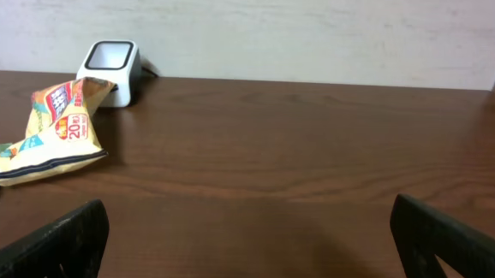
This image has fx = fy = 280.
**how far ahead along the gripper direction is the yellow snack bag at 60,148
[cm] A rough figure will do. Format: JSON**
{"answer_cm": 19}

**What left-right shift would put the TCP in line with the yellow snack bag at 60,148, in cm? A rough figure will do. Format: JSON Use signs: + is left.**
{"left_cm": 20}

